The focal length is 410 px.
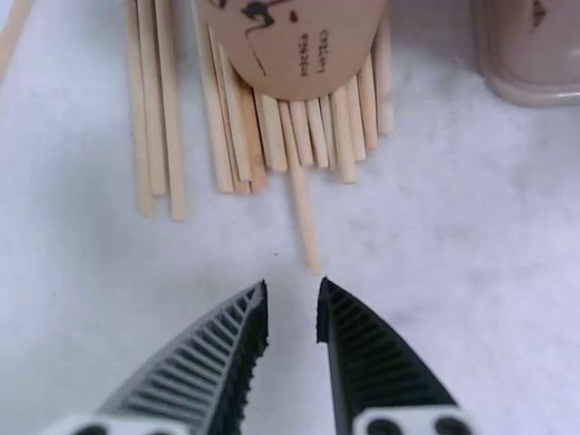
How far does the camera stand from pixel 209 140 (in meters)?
0.199

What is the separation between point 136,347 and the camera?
0.650 feet

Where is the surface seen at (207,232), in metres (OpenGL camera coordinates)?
(-0.036, -0.009, -0.196)

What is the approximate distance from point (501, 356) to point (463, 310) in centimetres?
2.5

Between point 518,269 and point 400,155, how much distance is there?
0.232ft

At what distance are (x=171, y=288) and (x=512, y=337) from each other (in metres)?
0.155

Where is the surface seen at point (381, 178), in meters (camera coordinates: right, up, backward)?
(0.045, 0.016, -0.186)

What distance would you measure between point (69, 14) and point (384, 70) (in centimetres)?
15.8

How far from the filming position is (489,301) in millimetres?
180

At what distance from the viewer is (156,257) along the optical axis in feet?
0.651

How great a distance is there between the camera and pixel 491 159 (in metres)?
0.181

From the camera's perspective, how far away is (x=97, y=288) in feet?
0.659

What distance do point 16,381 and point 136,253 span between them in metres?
0.089

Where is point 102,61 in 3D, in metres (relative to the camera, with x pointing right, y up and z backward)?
(-0.089, 0.076, -0.206)

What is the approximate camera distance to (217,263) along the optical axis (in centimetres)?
19.5

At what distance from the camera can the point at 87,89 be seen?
8.04 inches

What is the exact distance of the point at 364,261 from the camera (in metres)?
0.186

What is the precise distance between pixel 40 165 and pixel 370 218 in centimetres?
16.3
